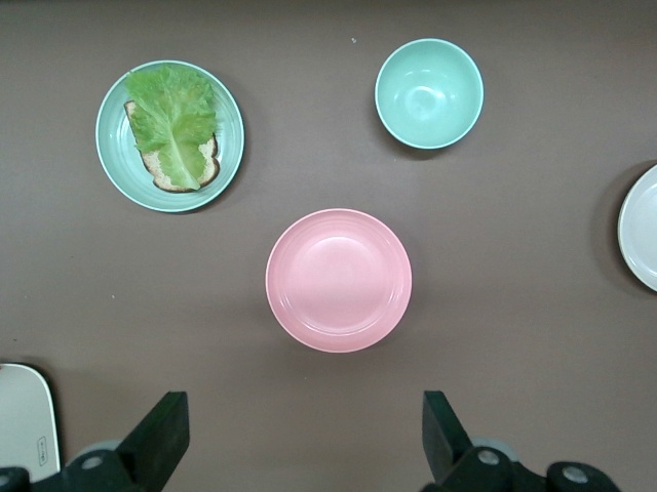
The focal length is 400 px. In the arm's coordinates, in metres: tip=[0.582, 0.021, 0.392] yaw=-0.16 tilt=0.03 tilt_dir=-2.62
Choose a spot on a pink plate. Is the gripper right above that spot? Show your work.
Pink plate: pixel (339, 267)
Spot straight below the gripper: (330, 265)
Gap right in the image: about 0.013 m
Gap up in the image: about -0.003 m
Image right, in the arm's axes = (cos(yaw), sin(yaw)) = (cos(-0.16), sin(-0.16)) = (0.987, -0.159)
Image up, in the arm's axes = (-sin(yaw), cos(yaw)) = (0.159, 0.987)
Move = gap right * image right + gap up * image up = 0.013 * (0.987, -0.159) + (-0.003) * (0.159, 0.987) = (0.012, -0.005) m
Goal = tip + move = (0.582, 0.021) + (0.012, -0.005) = (0.594, 0.016) m
Length of the move = sqrt(0.012^2 + (-0.005)^2) = 0.013 m
Lined up (within 0.02 m)? 0.013 < 0.02, so yes
